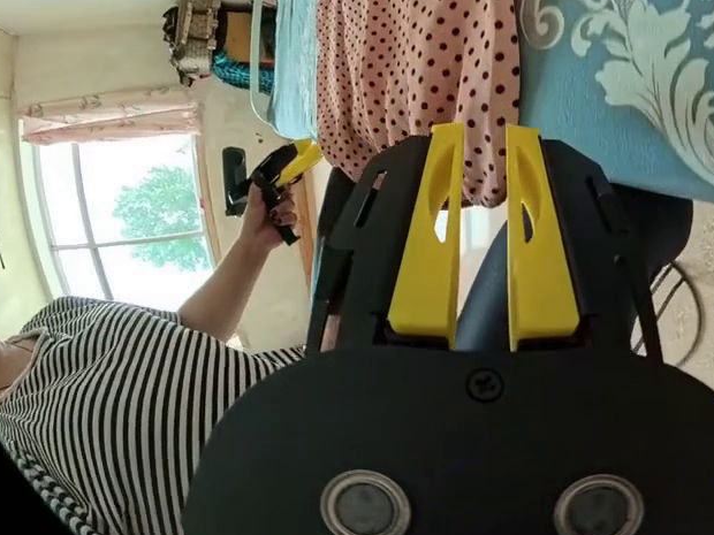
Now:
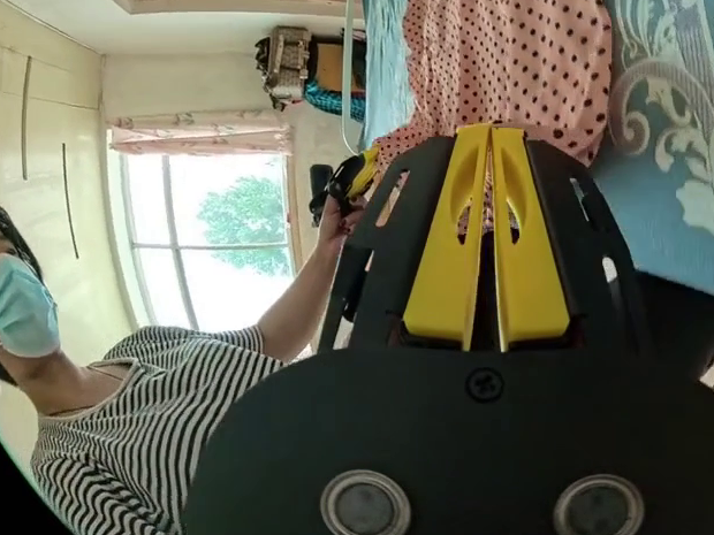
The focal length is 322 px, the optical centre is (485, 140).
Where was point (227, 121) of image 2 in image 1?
[134, 101]
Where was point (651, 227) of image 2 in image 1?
[572, 118]
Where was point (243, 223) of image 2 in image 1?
[159, 218]
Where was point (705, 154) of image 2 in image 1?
[623, 33]
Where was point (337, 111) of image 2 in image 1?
[246, 84]
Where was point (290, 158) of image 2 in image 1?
[199, 138]
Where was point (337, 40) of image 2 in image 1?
[247, 8]
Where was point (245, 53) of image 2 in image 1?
[153, 25]
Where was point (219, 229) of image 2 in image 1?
[136, 226]
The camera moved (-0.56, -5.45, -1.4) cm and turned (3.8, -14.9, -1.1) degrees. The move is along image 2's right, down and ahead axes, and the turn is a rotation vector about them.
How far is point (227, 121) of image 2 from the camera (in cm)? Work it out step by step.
Match in image 1: (134, 101)
Lens distortion: too large to triangulate
Depth by eye ≈ 237.5 cm
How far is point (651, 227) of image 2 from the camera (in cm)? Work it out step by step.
Match in image 1: (572, 118)
Lens distortion: too large to triangulate
Depth by eye ≈ 18.5 cm
